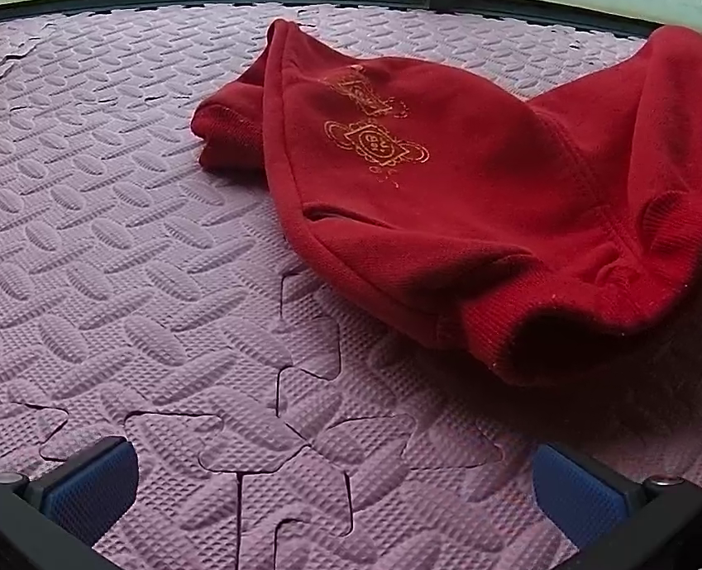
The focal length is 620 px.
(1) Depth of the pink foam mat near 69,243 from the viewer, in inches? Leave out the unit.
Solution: 10.9
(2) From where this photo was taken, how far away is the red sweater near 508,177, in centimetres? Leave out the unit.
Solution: 31.2
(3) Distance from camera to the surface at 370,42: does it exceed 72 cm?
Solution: no
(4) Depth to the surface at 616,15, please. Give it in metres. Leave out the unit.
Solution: 0.714
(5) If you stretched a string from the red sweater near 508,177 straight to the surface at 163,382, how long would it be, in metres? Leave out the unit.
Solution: 0.202
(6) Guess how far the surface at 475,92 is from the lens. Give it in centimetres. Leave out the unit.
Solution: 34.1
